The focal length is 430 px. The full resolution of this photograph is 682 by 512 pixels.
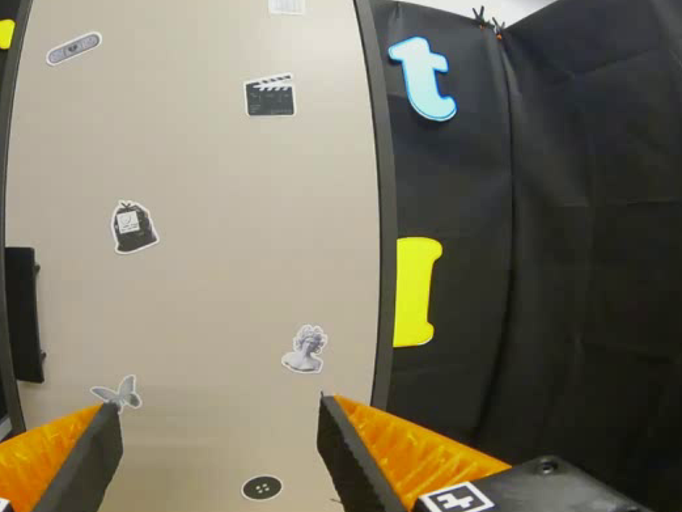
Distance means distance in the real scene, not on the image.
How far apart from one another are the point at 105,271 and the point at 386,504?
0.31 m

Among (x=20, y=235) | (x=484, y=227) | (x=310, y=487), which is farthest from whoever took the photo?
(x=484, y=227)

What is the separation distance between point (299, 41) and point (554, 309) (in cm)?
93.2

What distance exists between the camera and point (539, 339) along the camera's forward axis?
0.99 metres

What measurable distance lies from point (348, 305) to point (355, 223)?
0.08 m

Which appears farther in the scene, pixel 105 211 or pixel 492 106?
pixel 492 106

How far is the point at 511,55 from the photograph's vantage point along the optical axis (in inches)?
41.78

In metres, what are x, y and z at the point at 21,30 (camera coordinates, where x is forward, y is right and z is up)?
(0.278, -0.310, 0.267)

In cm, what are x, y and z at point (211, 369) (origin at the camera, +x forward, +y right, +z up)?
(33.4, -10.4, -11.2)

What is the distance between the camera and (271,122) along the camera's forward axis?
13.08 inches

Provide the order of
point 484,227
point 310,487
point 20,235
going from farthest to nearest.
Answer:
point 484,227 → point 310,487 → point 20,235

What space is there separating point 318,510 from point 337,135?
414 millimetres

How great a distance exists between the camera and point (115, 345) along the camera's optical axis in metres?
0.32

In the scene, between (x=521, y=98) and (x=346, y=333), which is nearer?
(x=346, y=333)

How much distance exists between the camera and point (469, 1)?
1.13 metres

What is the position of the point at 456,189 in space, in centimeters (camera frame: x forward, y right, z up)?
(101.7, 29.5, 17.8)

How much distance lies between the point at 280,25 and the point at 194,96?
0.11 meters

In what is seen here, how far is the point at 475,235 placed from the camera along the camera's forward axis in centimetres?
103.7

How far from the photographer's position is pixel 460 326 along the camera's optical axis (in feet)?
3.39

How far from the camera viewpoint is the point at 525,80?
3.378 feet

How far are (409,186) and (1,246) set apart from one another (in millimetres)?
859

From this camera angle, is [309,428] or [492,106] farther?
[492,106]

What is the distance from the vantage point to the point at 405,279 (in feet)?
3.23
